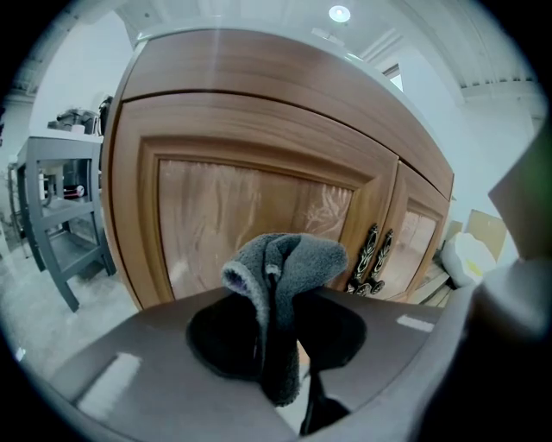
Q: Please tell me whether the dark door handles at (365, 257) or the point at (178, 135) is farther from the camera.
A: The dark door handles at (365, 257).
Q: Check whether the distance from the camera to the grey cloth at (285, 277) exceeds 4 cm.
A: Yes.
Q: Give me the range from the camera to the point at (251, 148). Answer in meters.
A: 0.083 m.
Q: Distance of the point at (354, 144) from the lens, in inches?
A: 3.6 in.
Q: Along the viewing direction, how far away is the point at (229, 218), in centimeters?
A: 9.9 cm.
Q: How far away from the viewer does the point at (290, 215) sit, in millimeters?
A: 107 mm.
